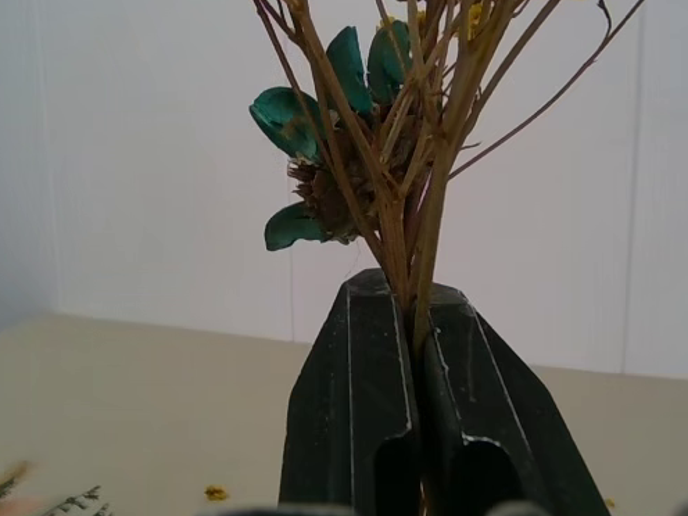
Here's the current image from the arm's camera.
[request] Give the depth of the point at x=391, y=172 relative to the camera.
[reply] 81 millimetres.
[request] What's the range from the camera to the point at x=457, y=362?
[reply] 68 millimetres.
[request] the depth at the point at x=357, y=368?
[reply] 66 millimetres.
